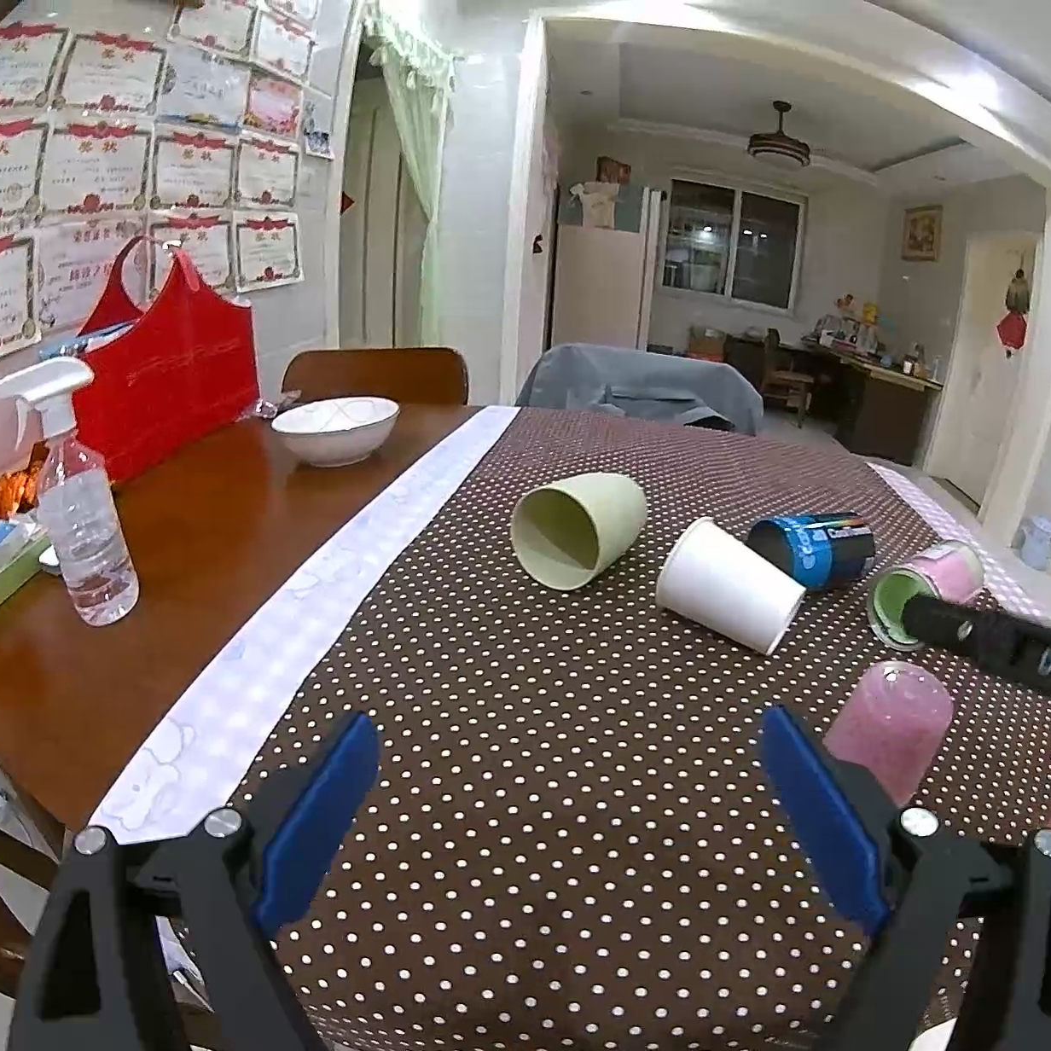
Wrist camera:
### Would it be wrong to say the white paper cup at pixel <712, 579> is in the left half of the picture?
yes

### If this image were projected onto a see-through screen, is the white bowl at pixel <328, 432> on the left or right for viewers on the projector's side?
left

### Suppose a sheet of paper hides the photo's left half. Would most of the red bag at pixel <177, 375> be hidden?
yes

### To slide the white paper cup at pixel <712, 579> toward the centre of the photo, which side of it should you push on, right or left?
right

